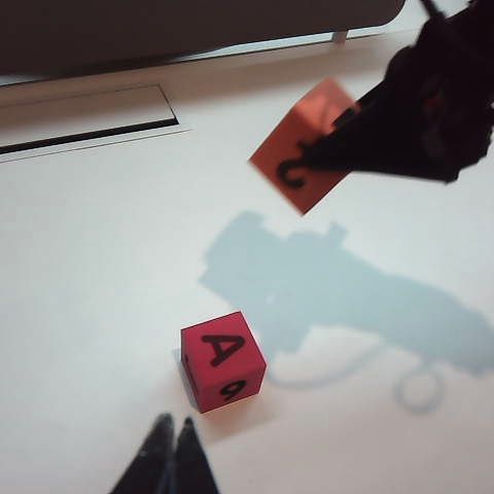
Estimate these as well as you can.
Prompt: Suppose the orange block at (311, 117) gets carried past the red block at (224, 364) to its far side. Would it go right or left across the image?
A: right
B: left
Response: B

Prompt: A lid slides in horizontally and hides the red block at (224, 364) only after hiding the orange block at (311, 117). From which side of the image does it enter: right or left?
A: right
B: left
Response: A

